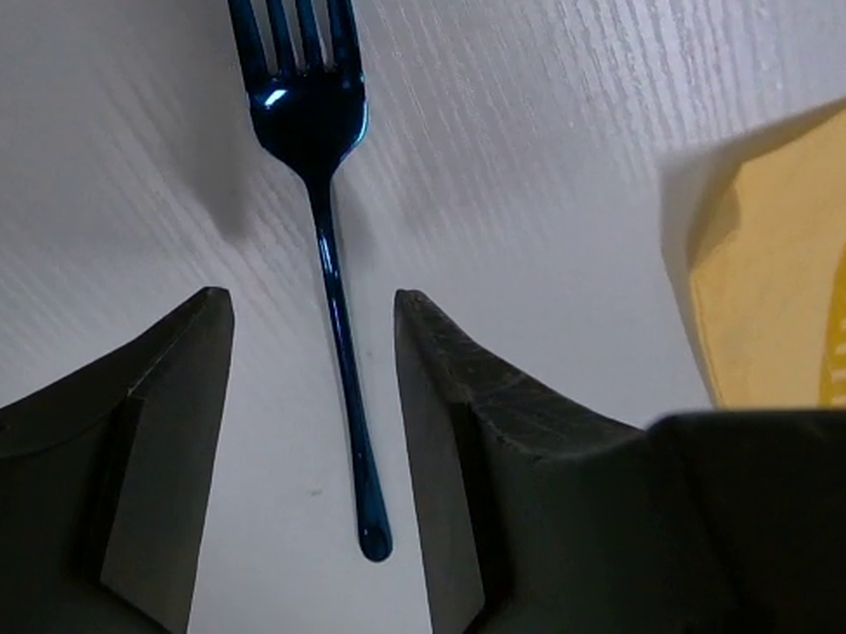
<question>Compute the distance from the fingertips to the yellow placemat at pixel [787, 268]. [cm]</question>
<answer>11.9 cm</answer>
